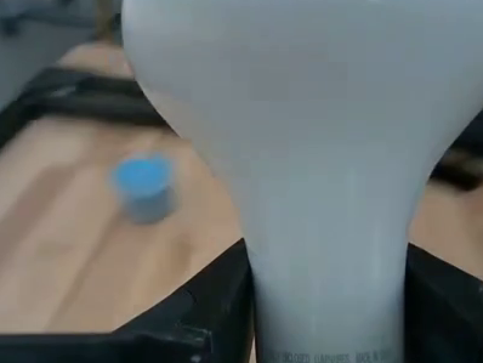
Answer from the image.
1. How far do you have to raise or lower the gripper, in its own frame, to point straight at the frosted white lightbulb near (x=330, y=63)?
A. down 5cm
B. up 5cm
B
